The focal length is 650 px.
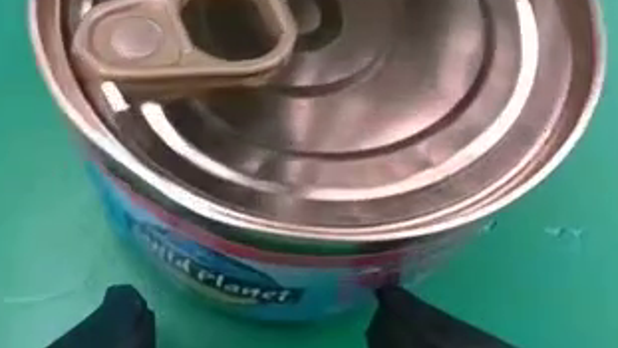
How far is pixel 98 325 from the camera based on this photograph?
0.08 metres

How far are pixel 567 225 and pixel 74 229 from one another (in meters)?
0.10

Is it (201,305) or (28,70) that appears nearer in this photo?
(201,305)

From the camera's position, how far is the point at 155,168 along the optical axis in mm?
95

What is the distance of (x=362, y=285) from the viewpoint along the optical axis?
0.11 m

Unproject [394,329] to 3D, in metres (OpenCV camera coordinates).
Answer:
(0.012, 0.023, 0.095)

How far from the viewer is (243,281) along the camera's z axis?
10.6cm

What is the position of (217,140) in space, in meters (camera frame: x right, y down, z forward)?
(-0.014, -0.005, 0.099)

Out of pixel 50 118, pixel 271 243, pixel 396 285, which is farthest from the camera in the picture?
pixel 50 118

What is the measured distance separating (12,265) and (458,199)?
0.288 ft

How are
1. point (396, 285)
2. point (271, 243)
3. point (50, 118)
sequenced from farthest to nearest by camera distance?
point (50, 118)
point (396, 285)
point (271, 243)

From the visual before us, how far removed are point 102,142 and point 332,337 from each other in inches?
2.40

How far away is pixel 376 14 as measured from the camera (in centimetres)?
11.5

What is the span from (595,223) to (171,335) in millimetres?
91

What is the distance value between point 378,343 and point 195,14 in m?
0.06

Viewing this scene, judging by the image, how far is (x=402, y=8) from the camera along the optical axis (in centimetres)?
11.5

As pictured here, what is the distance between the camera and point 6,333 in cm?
11.9

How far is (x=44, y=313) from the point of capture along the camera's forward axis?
0.12 meters

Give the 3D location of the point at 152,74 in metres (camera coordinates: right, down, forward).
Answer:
(-0.025, -0.016, 0.099)

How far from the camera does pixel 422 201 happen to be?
0.323 feet

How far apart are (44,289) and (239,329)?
0.04 meters

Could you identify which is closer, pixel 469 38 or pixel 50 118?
pixel 469 38

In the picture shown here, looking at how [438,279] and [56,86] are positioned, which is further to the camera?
[438,279]
